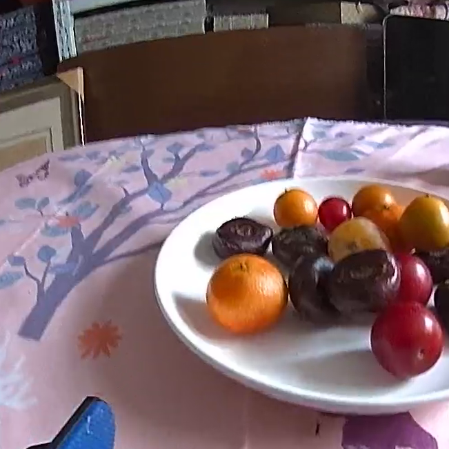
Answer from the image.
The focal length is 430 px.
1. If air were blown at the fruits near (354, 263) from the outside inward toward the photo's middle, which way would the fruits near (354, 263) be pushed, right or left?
left
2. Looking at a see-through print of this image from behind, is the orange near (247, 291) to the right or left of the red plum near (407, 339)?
right
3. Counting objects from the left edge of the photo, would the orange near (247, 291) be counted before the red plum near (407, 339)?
yes
